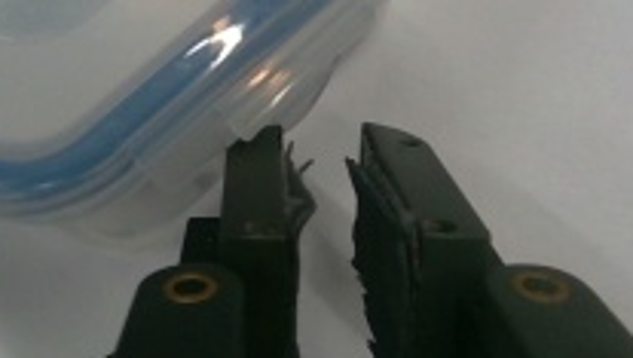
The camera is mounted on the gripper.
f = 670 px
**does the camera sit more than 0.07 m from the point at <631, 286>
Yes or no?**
yes

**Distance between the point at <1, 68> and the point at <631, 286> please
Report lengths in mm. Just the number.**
111

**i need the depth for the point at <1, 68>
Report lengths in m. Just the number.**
0.084

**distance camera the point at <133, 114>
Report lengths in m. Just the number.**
0.083

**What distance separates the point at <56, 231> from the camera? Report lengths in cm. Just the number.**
12.8

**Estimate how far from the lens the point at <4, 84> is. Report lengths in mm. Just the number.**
83

